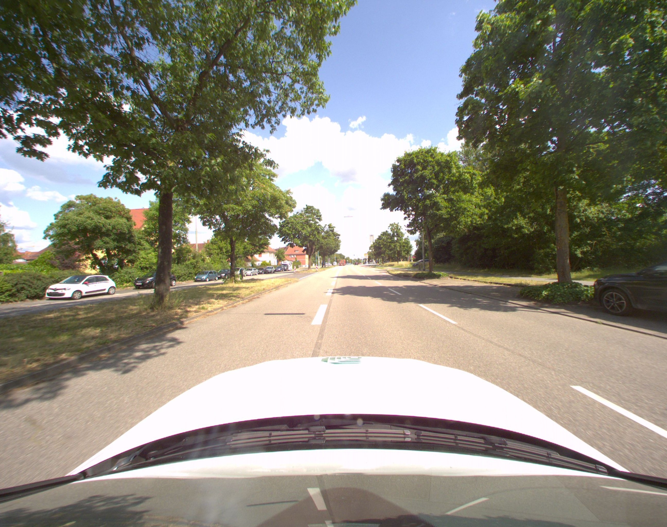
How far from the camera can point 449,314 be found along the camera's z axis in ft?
24.6

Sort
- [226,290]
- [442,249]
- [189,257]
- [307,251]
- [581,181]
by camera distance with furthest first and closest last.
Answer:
[307,251] > [442,249] > [189,257] > [226,290] > [581,181]

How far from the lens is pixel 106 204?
23.5 m

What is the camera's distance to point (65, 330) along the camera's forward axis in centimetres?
591

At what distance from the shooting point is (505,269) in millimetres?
24720

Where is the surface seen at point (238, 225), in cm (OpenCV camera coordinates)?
(-707, -258, 1779)

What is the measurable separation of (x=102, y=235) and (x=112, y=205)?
410cm

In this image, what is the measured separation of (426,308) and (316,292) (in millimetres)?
6893

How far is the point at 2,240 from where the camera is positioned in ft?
50.3

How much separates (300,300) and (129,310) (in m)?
5.94

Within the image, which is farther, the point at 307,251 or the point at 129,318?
the point at 307,251

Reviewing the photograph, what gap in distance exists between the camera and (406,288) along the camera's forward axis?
15447mm

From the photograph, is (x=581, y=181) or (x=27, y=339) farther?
(x=581, y=181)

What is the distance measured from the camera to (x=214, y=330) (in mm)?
6143

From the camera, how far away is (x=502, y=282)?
579 inches

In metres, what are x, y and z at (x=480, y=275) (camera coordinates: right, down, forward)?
(11.33, 1.10, 19.90)

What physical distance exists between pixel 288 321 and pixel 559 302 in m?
8.83

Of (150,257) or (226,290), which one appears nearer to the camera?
(226,290)

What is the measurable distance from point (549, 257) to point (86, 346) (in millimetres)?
24990

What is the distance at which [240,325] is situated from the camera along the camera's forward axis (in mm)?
6685

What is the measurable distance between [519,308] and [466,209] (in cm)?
1283

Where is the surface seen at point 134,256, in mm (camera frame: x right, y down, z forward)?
(-20023, -518, 24514)

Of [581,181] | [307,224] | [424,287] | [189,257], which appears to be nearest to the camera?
[581,181]
